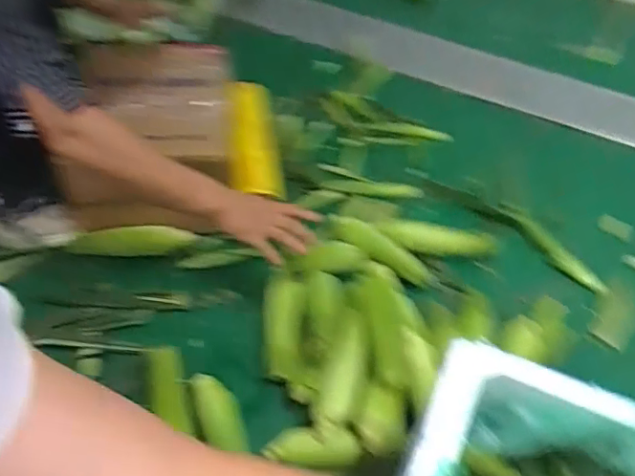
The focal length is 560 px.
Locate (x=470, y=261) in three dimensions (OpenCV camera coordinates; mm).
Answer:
(308, 47, 1120)

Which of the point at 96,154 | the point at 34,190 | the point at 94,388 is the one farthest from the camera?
the point at 34,190

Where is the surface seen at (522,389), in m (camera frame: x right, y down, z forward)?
(0.223, 0.165, 0.606)

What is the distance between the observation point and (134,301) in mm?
1002

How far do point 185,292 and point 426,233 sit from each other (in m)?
0.493

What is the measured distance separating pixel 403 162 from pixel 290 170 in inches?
11.04

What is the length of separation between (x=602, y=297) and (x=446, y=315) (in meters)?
0.371

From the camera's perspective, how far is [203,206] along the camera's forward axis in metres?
0.902

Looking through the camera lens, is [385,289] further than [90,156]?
Yes

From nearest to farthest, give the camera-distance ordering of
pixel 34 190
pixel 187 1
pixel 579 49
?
pixel 34 190, pixel 187 1, pixel 579 49

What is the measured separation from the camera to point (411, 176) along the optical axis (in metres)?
1.349

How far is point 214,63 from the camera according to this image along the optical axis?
1.232 meters

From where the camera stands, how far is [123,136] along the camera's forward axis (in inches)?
32.08

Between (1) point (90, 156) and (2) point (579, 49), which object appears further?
(2) point (579, 49)

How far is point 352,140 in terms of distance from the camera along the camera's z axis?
54.20 inches

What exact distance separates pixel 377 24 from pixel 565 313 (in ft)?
3.825

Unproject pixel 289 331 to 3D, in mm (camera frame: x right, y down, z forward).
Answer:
(-46, 153, 917)

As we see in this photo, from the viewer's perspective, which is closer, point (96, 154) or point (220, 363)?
point (96, 154)

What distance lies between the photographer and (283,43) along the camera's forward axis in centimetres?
165.3

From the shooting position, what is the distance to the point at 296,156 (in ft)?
4.629

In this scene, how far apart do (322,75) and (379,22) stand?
0.305 metres

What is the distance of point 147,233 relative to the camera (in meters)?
1.071

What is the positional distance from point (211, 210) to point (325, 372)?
31.3 cm
